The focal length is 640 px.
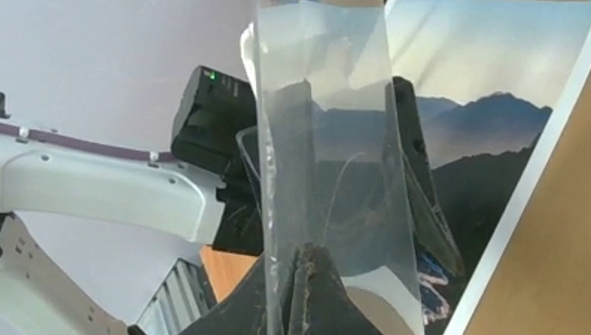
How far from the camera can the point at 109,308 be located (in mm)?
992

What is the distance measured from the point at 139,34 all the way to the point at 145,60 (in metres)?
0.04

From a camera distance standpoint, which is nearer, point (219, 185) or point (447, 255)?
point (447, 255)

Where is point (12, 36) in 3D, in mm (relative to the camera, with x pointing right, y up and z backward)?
(-357, 166, -820)

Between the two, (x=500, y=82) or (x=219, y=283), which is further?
(x=219, y=283)

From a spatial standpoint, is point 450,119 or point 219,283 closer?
point 450,119

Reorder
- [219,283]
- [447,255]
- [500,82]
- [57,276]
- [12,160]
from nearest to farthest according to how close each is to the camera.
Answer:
[447,255] < [12,160] < [500,82] < [57,276] < [219,283]

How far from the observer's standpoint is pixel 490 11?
573 millimetres

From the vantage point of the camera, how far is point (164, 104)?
0.91 m

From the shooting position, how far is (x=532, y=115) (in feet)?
1.62

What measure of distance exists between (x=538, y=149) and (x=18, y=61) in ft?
2.16

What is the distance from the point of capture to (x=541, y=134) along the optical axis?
18.90 inches

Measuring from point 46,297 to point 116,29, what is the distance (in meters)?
0.42

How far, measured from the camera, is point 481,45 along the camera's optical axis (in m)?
0.57

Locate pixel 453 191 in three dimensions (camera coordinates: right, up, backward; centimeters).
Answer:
(13.2, -2.0, -52.9)

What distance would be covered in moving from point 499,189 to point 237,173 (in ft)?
0.67

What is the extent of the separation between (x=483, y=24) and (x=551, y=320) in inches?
10.98

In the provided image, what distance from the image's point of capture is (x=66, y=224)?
927mm

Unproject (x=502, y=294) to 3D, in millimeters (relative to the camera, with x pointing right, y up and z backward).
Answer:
(150, -91, -455)

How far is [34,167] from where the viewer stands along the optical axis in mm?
458

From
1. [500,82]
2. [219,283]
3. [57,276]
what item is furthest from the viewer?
[219,283]

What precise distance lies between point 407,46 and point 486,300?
0.29 m

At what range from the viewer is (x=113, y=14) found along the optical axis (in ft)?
2.78
